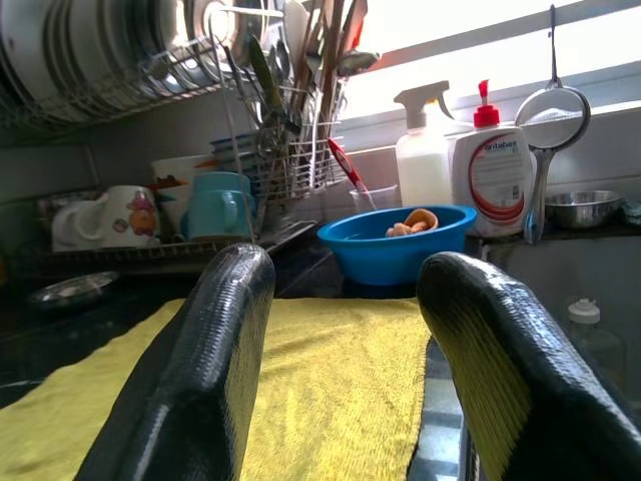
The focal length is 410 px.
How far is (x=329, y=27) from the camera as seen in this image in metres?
0.499

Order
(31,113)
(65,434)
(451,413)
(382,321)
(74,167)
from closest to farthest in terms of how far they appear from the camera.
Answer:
(451,413) < (65,434) < (382,321) < (31,113) < (74,167)

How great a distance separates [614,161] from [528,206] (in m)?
0.121

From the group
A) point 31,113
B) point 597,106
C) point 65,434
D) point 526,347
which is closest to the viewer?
point 526,347

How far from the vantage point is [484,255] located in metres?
0.481

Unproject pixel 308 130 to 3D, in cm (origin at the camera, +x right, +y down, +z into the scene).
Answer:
(-1.8, -12.8, 49.2)

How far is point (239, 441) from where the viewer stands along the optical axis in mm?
68

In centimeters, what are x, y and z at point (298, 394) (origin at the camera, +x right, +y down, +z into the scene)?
(-1.5, 9.6, 24.0)

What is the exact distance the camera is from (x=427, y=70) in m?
0.569

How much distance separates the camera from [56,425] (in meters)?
0.257

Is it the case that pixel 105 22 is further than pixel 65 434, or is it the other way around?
pixel 105 22

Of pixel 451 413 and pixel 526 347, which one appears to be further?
pixel 451 413

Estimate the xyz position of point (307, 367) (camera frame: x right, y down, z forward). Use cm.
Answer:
(-1.0, 8.9, 26.8)

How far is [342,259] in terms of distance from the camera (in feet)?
1.330

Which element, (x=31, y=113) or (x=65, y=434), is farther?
(x=31, y=113)

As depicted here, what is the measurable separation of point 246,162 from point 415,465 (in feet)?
1.294

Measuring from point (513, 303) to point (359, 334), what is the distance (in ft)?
0.796

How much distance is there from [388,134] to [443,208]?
0.571 ft

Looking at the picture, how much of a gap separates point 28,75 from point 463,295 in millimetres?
697

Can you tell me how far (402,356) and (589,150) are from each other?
414 millimetres

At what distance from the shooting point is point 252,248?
0.316ft

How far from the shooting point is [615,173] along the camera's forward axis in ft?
1.614

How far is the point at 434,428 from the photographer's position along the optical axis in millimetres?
197
